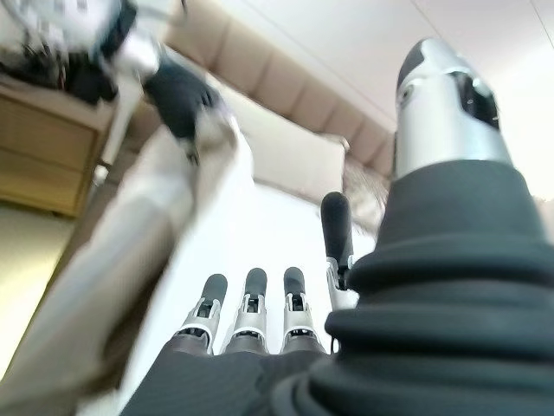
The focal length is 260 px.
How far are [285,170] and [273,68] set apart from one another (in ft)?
1.377

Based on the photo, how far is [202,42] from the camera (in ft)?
3.075

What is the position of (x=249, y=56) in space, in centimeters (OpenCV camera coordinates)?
(-8.9, -57.9, 99.8)

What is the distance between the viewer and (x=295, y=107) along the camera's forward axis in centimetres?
115.2

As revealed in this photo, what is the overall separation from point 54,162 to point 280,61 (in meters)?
0.836

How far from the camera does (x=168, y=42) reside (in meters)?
0.917

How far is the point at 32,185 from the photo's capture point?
0.765 metres

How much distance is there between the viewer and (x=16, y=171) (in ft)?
2.407

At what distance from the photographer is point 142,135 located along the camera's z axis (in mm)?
984

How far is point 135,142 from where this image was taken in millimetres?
981

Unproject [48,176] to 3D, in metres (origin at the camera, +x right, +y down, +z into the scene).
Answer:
(-0.649, -0.100, 0.765)

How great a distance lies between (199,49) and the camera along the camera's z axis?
94.6 centimetres

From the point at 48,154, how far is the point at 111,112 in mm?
207

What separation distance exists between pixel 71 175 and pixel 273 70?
31.10 inches

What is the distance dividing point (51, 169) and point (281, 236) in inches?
27.02

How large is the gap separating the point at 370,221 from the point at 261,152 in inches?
21.88

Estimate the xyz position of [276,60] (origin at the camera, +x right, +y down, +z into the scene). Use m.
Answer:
(0.012, -0.584, 1.030)

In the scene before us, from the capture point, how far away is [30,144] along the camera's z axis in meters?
0.711
